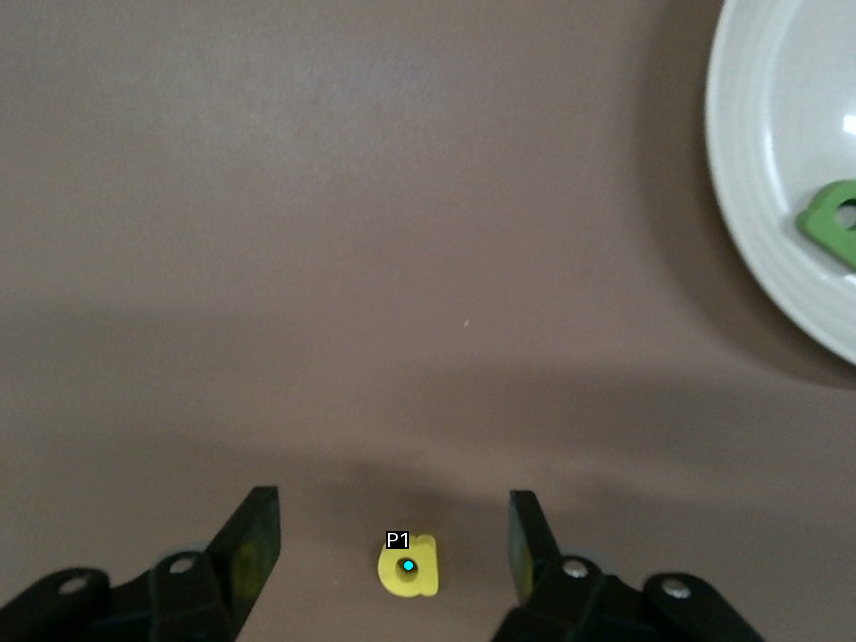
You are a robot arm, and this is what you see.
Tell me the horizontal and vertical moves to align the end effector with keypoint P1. Move the gripper 2 mm to the right and 52 mm down.
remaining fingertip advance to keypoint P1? That'd be 54 mm.
